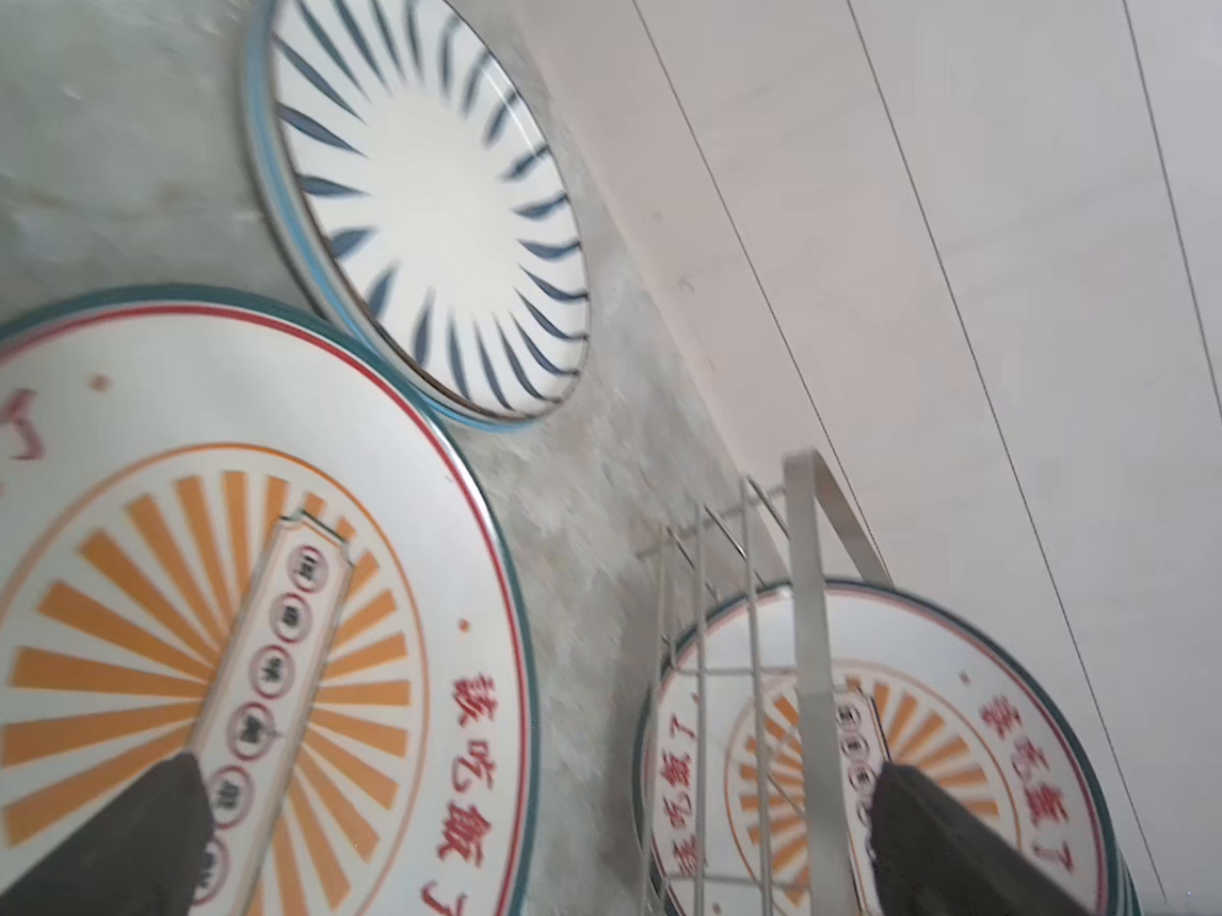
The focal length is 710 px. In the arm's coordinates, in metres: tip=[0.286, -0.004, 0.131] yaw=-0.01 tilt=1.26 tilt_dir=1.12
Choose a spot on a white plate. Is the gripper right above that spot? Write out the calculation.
White plate: at (415, 192)
Where the gripper would land: (61, 839)
Error right in the picture ~ 0.057 m
Error up in the picture ~ 0.225 m
Picture right, in the arm's axes = (cos(yaw), sin(yaw)) = (cos(-0.01), sin(-0.01)) = (1.000, -0.010)
Picture up, in the arm's axes = (-sin(yaw), cos(yaw)) = (0.010, 1.000)
Move = error right * picture right + error up * picture up = 0.057 * (1.000, -0.010) + 0.225 * (0.010, 1.000) = (0.059, 0.224) m
New position = tip + move = (0.286, -0.004) + (0.059, 0.224) = (0.345, 0.220) m
Length of the move = sqrt(0.059**2 + 0.224**2) = 0.232 m
Lined up (within 0.02 m)? 0.232 >= 0.02, so no
